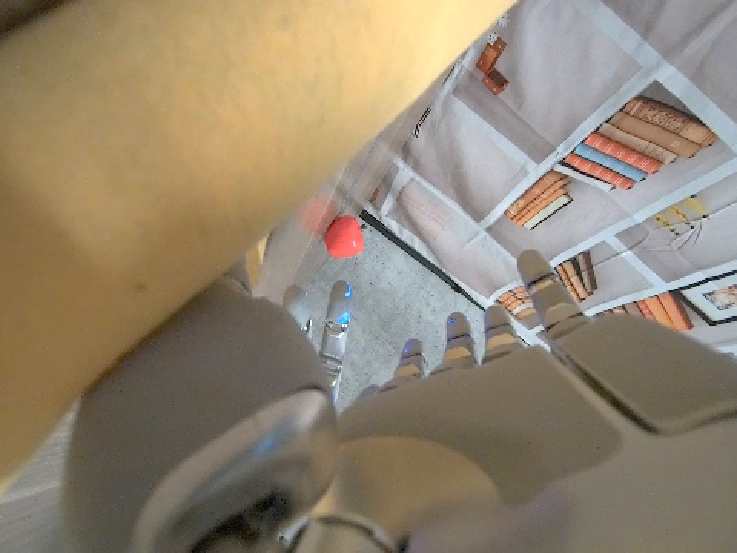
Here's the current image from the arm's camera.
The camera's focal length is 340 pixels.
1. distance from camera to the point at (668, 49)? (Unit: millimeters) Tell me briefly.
Looking through the camera, the point at (668, 49) is about 408 mm away.
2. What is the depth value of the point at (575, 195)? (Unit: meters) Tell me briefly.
Measured from the camera, the point at (575, 195) is 0.587 m away.
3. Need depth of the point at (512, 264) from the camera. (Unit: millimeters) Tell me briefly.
The z-distance from the camera to the point at (512, 264) is 774 mm.
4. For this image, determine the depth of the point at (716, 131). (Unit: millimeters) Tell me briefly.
Looking through the camera, the point at (716, 131) is about 434 mm away.
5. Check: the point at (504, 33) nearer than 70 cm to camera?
yes
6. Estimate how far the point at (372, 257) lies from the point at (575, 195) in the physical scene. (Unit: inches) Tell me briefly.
The 3D distance between the point at (575, 195) and the point at (372, 257) comes to 21.9 in.
